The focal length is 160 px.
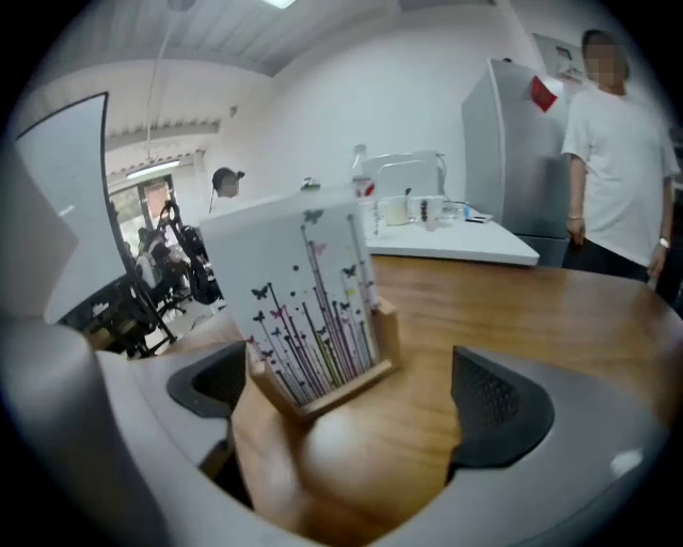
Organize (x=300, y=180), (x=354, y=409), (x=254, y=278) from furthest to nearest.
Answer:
1. (x=300, y=180)
2. (x=354, y=409)
3. (x=254, y=278)

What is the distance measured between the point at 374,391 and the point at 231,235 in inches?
6.22

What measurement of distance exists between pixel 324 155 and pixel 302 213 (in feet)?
5.623

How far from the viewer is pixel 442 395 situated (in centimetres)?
10.1

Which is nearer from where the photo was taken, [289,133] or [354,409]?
[354,409]

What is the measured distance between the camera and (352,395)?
119mm

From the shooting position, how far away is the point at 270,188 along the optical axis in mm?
1943

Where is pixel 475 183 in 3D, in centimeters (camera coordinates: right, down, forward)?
(83.6, -56.1, 77.7)

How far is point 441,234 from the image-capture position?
37.7 centimetres

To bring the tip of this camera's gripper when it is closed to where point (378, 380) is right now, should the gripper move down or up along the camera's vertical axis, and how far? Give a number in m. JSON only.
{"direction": "down", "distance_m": 0.045}

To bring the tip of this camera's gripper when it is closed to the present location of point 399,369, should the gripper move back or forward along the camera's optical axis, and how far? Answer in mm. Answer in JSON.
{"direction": "forward", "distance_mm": 26}

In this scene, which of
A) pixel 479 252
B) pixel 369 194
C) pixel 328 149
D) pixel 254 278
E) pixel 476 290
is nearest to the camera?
pixel 254 278

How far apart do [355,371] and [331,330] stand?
0.050 m

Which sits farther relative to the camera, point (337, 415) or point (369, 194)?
point (369, 194)

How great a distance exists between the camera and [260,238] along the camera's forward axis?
86 mm

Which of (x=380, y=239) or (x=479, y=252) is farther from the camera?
(x=380, y=239)

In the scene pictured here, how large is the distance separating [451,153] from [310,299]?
4.671ft

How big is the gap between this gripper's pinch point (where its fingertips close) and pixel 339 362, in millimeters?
23

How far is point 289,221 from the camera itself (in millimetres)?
92

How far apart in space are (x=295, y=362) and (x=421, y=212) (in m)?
0.450

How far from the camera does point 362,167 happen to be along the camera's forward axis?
12.99 inches

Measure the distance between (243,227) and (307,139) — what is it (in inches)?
74.77

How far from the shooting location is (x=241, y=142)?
182.4cm

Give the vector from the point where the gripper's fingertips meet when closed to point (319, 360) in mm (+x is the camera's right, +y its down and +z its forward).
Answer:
(-11, 13, 4)

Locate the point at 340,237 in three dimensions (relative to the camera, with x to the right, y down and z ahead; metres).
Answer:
(-0.002, -0.023, 0.107)

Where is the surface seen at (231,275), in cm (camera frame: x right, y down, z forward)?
(-6.4, 0.2, 8.1)

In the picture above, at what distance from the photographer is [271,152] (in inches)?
65.57
